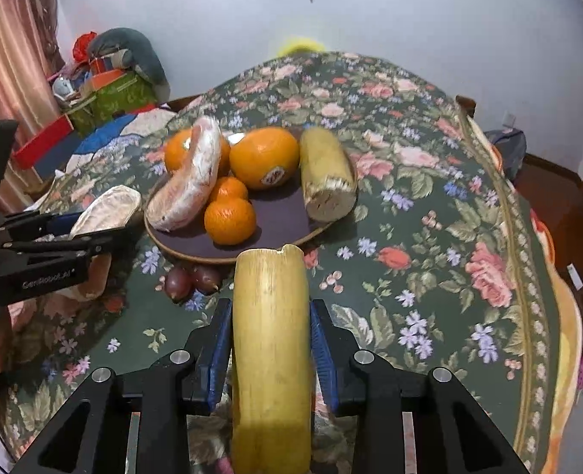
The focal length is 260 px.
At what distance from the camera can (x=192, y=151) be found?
19.0 cm

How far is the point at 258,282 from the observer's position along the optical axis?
11.5 centimetres

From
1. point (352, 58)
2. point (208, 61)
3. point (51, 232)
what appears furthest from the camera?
point (208, 61)

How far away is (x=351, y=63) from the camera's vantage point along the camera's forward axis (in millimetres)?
485

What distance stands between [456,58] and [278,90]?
4.053ft

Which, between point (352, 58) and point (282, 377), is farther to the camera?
point (352, 58)

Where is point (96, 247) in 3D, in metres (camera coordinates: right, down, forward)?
(-0.137, 0.007, 0.150)

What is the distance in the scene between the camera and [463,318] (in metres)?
0.144

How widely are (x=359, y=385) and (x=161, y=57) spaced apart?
183.8cm

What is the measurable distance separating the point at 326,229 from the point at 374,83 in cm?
40.2

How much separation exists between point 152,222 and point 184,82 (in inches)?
63.62

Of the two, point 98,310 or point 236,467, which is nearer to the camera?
point 236,467

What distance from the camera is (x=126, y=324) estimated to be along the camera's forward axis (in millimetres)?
149

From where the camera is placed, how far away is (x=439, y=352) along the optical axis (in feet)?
0.427

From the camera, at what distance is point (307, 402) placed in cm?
9.2

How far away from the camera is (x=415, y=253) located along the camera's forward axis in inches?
7.02

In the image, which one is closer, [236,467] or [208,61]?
[236,467]

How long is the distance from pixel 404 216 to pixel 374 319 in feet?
0.319

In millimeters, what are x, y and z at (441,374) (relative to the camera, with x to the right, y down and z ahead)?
(48, 42, 65)

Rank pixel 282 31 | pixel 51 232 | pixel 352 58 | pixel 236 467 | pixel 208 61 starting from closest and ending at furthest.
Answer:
pixel 236 467 < pixel 51 232 < pixel 352 58 < pixel 282 31 < pixel 208 61

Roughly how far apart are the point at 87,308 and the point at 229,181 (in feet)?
0.514

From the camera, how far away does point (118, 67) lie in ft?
3.584

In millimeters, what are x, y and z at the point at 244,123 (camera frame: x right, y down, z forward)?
(-69, -174, 376)
